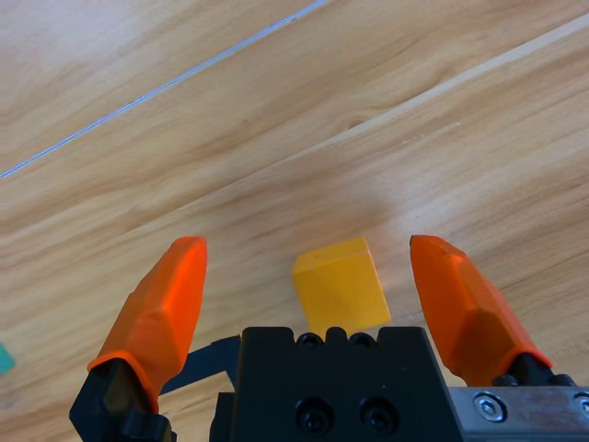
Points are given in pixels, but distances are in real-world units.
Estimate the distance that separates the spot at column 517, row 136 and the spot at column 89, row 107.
242 millimetres.
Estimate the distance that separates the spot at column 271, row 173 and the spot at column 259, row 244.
43 millimetres.
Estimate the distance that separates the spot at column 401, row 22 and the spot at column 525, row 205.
119 millimetres.
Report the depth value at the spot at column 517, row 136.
192 millimetres.
